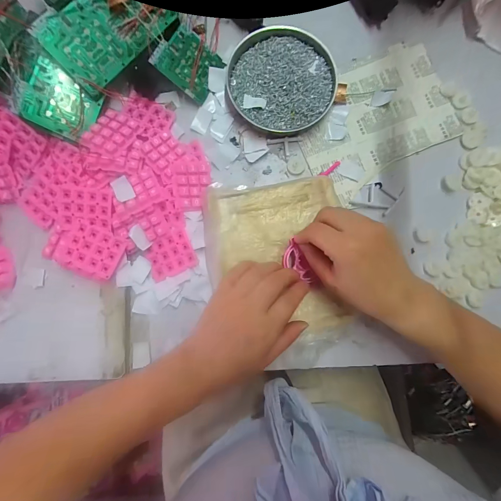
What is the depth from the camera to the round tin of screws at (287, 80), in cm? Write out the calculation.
Opposite edges: (225, 80), (336, 80)
Real span across the line of sight ≈ 14.4 cm
Span in pixels = 336 − 225 = 111 px
Focal length ≈ 280 px
Depth = focal length × real span ÷ span in pixels = 280 × 14.4 ÷ 111 = 36.3 cm
